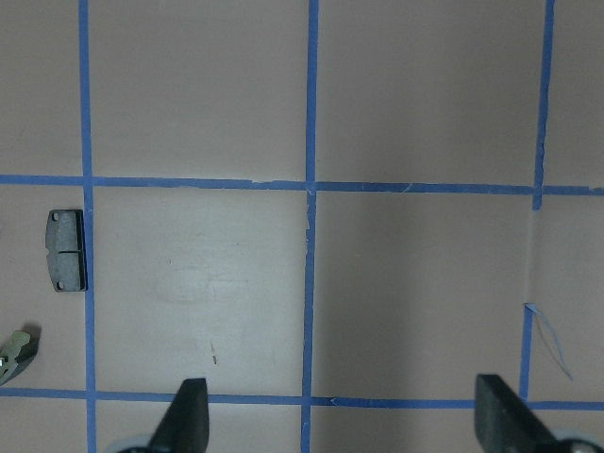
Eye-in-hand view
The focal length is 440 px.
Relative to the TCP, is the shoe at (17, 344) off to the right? no
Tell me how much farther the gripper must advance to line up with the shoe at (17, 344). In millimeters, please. 290
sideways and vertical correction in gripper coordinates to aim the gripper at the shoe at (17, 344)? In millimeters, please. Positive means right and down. [-319, 100]
